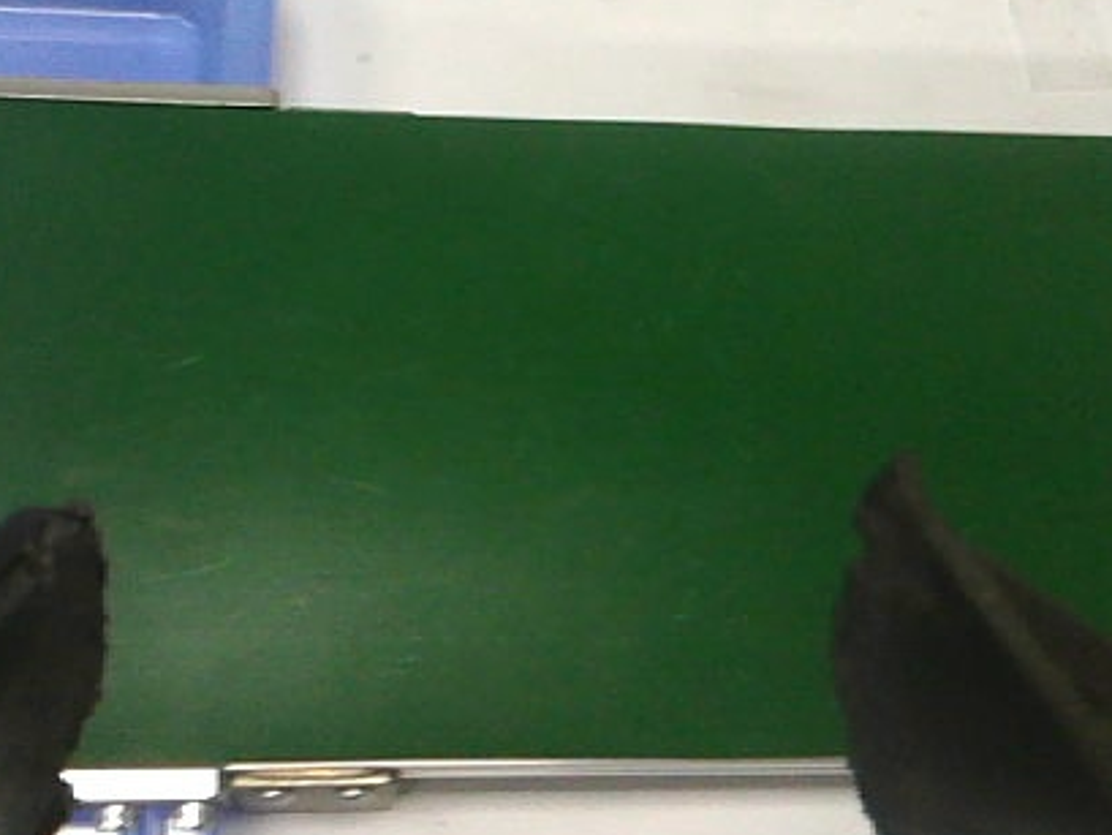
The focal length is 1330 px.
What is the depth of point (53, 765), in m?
0.107
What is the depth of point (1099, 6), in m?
0.444
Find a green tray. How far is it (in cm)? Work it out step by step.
Pixel: (471, 433)
Opposite edges: (607, 126), (607, 757)
Span in pixels = 757 - 126 = 631 px
Actual span: about 14.6 cm
Depth = focal length * actual span / span in pixels = 1330 * 14.6 / 631 = 30.8 cm
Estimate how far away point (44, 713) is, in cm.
10.4
